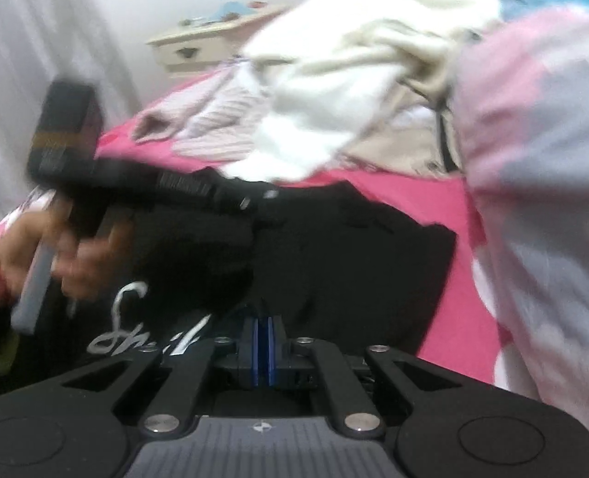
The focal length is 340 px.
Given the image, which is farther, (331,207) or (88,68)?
(88,68)

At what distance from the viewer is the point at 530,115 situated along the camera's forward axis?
0.143 meters

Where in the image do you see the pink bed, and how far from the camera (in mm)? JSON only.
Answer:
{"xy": [417, 193], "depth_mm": 341}

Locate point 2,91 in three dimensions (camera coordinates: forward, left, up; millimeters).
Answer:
(867, 1109, 585)

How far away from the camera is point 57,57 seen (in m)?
0.998

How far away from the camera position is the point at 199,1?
1263mm

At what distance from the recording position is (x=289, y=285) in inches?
11.04

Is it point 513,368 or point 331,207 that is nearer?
point 513,368

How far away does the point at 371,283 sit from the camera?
0.861 feet

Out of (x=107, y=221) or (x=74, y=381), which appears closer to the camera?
(x=74, y=381)

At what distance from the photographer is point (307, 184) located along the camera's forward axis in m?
0.388

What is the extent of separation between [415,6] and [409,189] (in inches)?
10.56

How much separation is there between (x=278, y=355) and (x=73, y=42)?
1.559 meters

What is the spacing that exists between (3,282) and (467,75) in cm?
42.5

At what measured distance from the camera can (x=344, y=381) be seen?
71mm

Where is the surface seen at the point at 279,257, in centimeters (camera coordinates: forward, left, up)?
(30.7, 1.3, -1.7)

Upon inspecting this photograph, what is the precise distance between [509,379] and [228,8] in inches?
54.67

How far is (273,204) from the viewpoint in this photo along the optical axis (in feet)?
1.193
